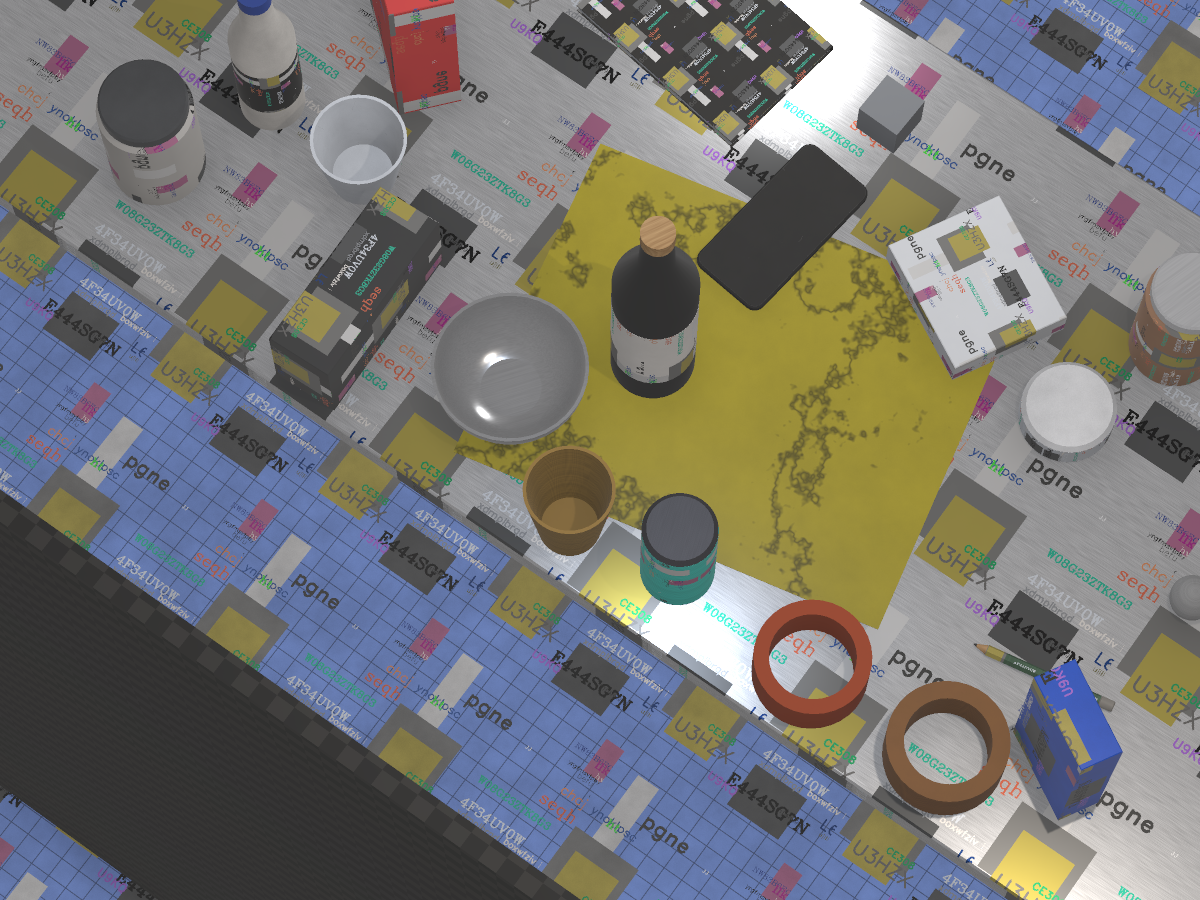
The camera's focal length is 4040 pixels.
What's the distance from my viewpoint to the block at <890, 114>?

about 365 centimeters

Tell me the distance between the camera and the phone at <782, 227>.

about 365 centimeters

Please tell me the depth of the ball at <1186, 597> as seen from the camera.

about 351 centimeters

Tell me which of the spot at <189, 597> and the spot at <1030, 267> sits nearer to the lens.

the spot at <1030, 267>

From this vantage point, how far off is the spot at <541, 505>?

about 355 centimeters

